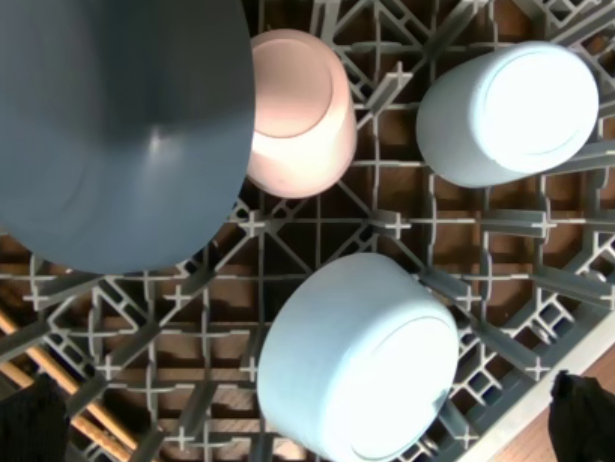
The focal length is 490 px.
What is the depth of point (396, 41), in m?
0.323
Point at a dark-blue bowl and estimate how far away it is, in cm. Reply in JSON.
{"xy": [84, 110], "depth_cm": 19.8}
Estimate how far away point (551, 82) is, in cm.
21.2
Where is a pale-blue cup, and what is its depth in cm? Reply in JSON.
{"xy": [508, 112], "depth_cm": 21.5}
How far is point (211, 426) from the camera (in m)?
0.353
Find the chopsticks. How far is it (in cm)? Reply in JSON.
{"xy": [5, 319], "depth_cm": 32.5}
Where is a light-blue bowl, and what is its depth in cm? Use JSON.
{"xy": [355, 363], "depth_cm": 22.6}
